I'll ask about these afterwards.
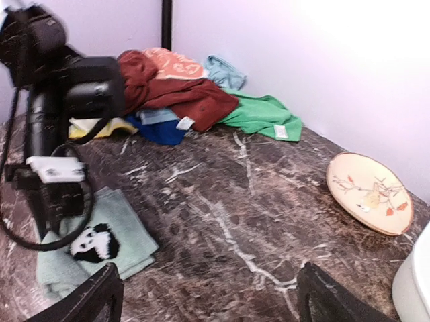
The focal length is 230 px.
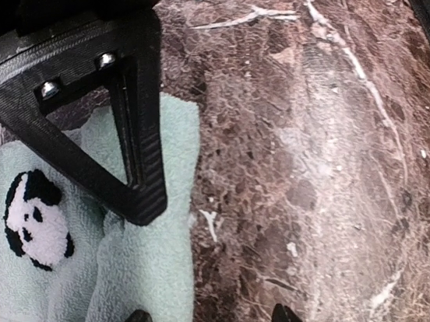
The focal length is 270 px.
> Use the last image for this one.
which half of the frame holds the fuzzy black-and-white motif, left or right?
Left.
